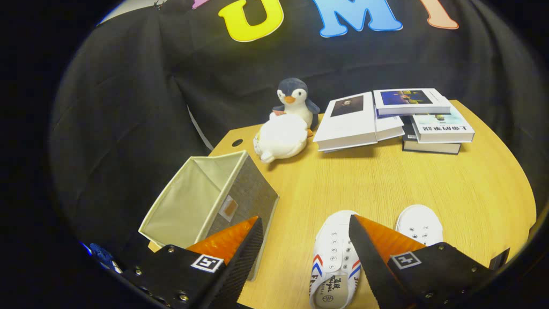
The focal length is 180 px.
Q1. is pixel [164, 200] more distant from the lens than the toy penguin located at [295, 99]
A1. no

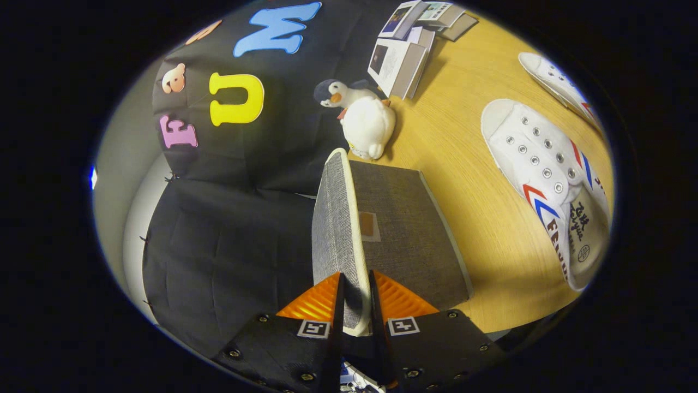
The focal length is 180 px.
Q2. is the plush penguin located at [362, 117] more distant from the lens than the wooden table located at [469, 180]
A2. yes

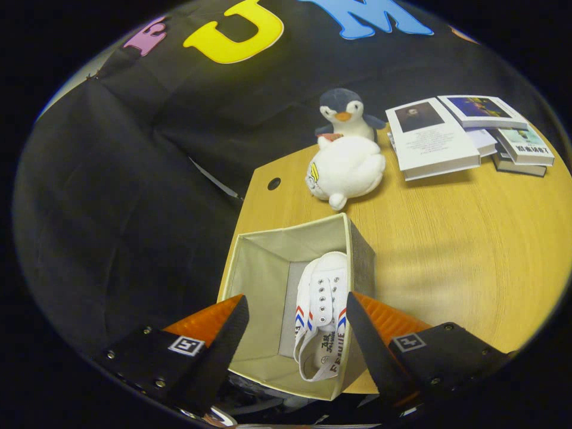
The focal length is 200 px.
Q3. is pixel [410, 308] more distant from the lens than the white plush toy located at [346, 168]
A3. no

